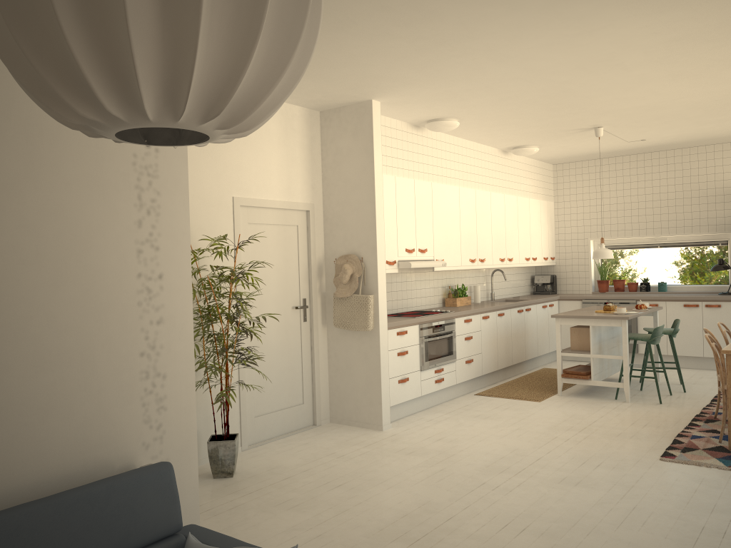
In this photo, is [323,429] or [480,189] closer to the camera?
[323,429]

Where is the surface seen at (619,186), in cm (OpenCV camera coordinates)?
(364, -118, 904)

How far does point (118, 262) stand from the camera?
233 centimetres

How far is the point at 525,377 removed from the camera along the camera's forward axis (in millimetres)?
7826

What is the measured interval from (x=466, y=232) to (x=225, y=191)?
10.9 ft

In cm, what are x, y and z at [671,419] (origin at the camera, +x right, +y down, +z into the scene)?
(272, 133, 562)

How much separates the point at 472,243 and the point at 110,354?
570cm

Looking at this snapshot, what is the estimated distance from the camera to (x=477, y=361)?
279 inches

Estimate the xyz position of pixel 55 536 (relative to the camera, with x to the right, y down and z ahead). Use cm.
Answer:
(-92, 80, 189)

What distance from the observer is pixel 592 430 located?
17.5ft

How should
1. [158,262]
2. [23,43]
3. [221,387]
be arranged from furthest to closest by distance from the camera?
1. [221,387]
2. [158,262]
3. [23,43]

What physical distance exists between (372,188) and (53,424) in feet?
12.4

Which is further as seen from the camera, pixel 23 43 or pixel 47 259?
pixel 47 259

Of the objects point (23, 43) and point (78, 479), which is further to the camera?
point (78, 479)

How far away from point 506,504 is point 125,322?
8.33 ft

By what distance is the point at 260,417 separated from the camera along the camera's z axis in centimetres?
526

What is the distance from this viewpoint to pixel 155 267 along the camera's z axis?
2.46 m

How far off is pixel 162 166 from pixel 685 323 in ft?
24.6

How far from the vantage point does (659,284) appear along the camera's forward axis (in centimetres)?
876

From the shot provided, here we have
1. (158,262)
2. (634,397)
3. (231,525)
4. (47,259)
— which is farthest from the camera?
(634,397)

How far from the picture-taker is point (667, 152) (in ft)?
28.4

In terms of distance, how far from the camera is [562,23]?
3884 millimetres

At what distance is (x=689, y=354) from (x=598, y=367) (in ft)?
7.04
